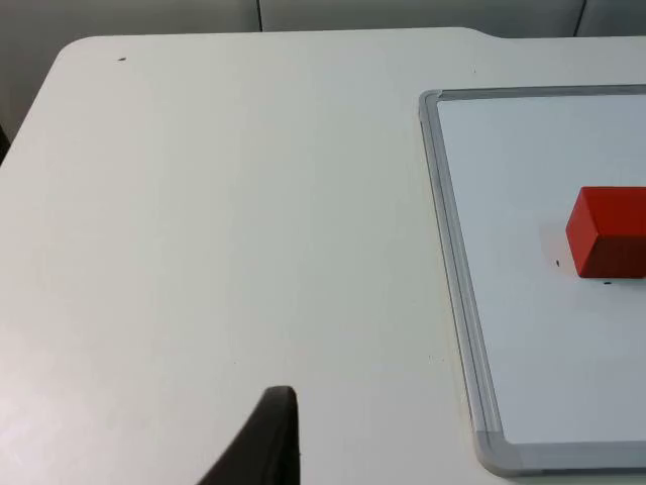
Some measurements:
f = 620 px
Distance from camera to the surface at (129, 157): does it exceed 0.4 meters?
Yep
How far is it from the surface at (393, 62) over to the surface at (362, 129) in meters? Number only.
0.127
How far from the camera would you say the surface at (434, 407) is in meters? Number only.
0.419
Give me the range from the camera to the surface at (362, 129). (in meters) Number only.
0.620
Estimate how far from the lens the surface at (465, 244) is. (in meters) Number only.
0.510
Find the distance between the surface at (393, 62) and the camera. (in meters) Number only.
0.699
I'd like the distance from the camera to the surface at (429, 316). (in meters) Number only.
0.468
